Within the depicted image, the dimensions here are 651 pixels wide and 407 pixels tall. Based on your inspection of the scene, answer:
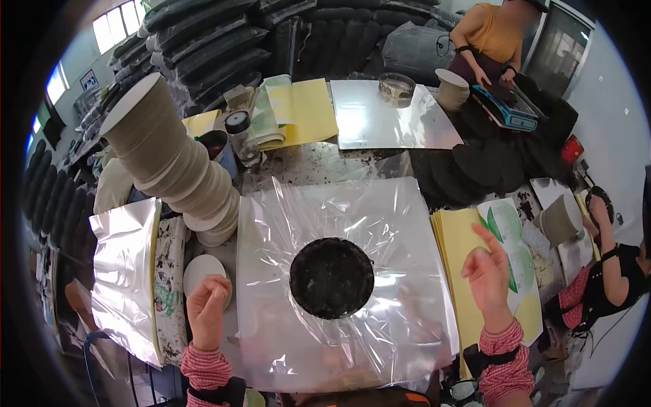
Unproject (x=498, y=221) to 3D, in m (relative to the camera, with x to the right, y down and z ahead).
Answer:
(0.498, 0.031, 0.522)

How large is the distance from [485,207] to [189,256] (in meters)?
0.919

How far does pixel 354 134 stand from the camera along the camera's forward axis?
0.685m

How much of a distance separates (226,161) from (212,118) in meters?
0.299

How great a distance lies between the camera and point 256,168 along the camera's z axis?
64.4cm

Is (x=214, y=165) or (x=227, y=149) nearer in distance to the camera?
(x=214, y=165)

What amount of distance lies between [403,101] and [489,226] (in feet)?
2.158

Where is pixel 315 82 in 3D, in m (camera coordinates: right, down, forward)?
(-0.126, -0.636, 0.876)

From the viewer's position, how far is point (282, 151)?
0.672 m

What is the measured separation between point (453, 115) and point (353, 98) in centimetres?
46.2

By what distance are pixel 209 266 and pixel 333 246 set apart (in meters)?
0.330

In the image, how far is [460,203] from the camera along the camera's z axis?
593 mm

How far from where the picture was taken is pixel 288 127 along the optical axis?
682mm

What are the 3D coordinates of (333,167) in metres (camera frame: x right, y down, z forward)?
(-0.023, -0.139, 0.643)

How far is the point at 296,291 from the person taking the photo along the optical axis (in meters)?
0.393

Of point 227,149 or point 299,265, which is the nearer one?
point 299,265

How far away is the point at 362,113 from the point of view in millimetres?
764

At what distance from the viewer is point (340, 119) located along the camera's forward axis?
0.724 meters

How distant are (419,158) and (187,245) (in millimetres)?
792

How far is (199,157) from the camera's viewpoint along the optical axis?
1.126 feet
